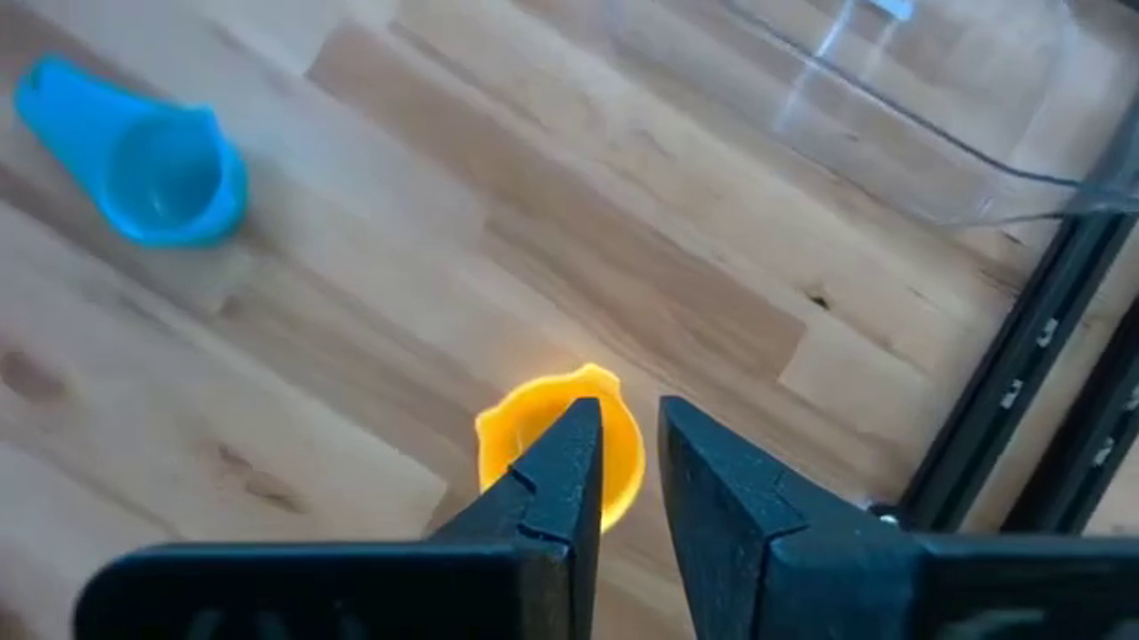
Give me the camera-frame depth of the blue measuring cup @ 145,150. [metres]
0.263 m
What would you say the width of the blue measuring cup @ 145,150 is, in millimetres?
55 mm
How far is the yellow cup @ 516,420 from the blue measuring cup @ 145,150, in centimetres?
21.2 cm
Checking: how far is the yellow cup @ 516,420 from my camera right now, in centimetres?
26.1 cm
